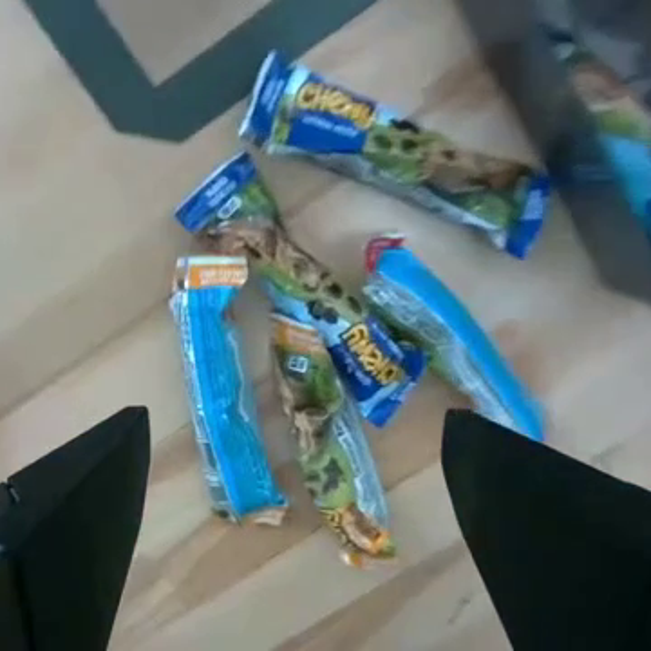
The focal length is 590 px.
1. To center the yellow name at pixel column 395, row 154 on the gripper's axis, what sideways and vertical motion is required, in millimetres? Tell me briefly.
50 mm right and 42 mm up, roughly.
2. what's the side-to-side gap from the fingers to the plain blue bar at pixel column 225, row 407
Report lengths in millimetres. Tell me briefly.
Best guess: 19 mm left.
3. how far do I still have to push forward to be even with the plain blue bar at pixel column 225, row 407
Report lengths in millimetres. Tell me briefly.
Close to 135 mm.
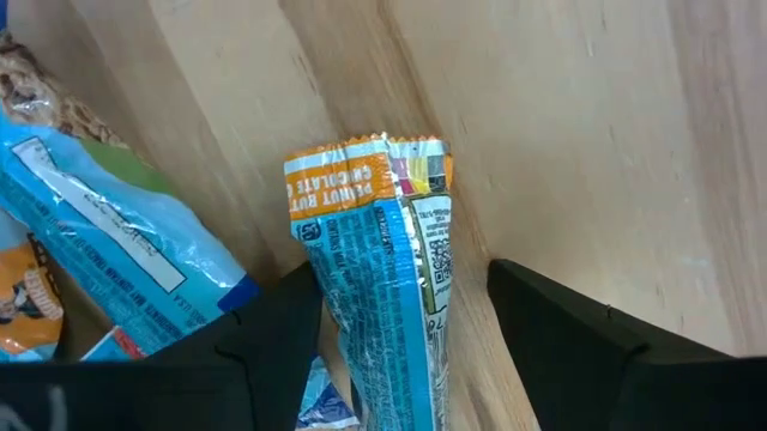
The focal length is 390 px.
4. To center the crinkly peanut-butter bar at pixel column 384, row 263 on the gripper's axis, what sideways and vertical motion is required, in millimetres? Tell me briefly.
10 mm left and 15 mm up, roughly.
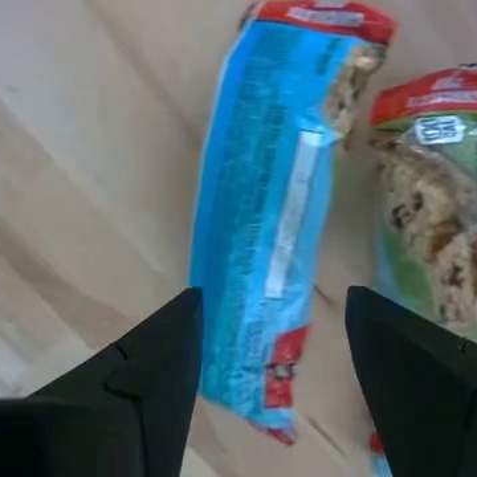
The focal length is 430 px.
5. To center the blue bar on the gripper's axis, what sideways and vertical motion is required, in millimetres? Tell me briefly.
4 mm left and 19 mm up, roughly.
